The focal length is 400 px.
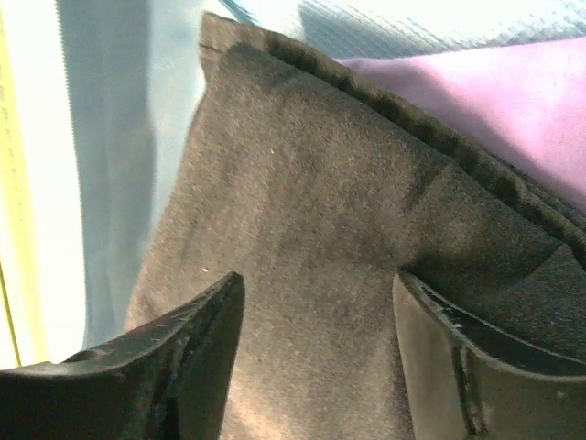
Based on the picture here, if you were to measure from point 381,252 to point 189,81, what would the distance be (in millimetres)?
171

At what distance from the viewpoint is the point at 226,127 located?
0.16m

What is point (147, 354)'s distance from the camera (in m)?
0.07

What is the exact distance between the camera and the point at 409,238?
0.427ft

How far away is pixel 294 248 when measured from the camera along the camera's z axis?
0.15 metres

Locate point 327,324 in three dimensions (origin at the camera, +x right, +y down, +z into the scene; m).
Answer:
(0.013, 0.040, 0.149)

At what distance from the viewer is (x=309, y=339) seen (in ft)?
0.50

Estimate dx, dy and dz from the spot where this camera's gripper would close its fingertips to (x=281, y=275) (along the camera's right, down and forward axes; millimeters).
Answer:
(-14, 0, 10)

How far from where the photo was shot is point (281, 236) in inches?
6.17

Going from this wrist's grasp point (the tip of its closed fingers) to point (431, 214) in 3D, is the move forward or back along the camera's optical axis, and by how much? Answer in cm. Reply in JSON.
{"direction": "back", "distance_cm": 2.3}

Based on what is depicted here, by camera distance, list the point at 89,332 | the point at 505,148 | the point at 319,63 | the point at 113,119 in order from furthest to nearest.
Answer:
the point at 89,332 → the point at 113,119 → the point at 319,63 → the point at 505,148

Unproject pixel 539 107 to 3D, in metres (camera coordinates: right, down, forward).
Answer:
(0.084, -0.038, 0.127)

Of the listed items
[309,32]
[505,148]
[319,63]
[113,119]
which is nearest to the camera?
[505,148]

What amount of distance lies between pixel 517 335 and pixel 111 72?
22.3cm

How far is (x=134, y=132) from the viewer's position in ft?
0.81

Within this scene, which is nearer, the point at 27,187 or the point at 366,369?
the point at 366,369

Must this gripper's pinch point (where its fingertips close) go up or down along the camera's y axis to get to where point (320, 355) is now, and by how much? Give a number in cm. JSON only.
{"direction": "down", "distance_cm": 3.0}

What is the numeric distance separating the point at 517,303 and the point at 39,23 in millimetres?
224

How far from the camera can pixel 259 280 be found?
0.16 metres

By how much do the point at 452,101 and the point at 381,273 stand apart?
2.72 inches

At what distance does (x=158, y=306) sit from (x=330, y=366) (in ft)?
0.28

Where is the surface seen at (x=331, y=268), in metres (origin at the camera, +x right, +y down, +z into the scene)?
(0.015, 0.018, 0.147)

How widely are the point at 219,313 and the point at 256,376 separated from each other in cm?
7.1

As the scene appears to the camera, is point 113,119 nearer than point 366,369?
No

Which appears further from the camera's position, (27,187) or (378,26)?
(27,187)

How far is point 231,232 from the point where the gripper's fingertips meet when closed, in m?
0.04

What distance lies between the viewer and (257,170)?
15.9cm
